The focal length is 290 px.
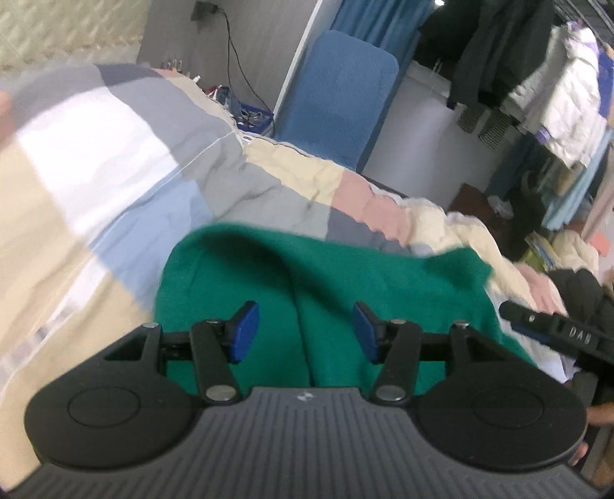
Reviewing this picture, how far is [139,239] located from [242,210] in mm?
145

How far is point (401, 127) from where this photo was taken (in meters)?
2.021

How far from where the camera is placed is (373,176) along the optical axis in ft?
7.420

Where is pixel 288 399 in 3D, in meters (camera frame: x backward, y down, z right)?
(-0.059, 0.037, -0.004)

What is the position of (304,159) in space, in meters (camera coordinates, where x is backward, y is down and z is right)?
(-0.575, -0.166, -0.004)

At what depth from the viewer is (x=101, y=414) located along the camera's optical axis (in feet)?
0.141

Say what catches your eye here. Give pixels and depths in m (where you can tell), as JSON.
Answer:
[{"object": "green garment", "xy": [338, 276]}, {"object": "patchwork quilt", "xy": [127, 161], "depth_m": 0.272}]

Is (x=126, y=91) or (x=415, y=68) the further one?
(x=415, y=68)

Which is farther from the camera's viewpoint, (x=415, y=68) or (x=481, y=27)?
(x=415, y=68)

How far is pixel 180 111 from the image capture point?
365mm

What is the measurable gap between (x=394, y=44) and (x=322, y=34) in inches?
37.65

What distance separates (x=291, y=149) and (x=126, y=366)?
57.4 cm

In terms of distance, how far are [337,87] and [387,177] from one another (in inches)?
51.19

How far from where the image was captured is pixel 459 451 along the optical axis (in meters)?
0.038

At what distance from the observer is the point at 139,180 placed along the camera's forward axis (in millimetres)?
275

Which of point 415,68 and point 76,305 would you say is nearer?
point 76,305

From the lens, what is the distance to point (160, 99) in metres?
0.351

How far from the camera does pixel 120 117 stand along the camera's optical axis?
281 millimetres
